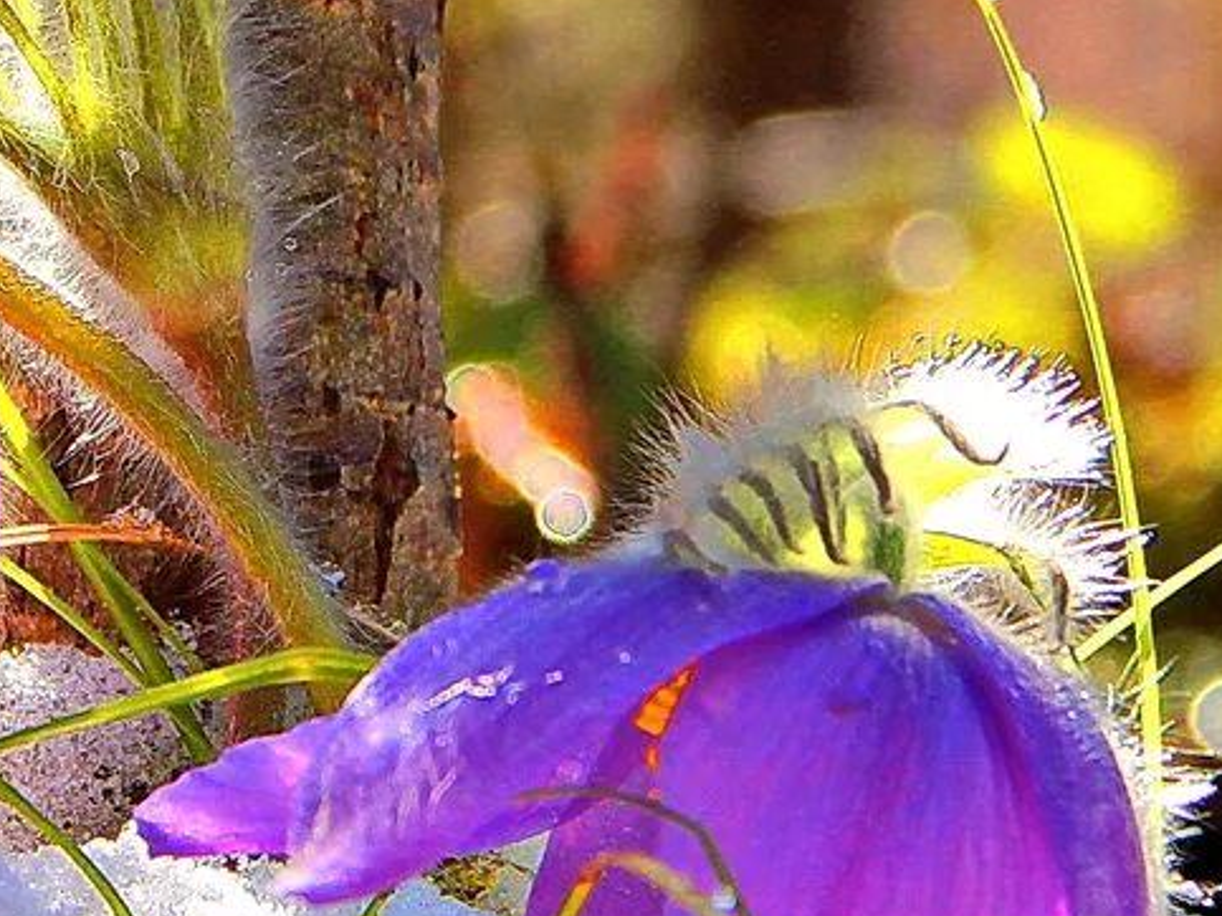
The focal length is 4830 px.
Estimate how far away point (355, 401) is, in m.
0.332
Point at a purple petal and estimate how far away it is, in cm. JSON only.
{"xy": [479, 722], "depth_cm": 26.0}
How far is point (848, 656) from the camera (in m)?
0.266
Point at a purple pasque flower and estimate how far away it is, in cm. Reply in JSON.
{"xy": [805, 798], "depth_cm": 26.2}
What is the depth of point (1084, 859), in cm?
26.0
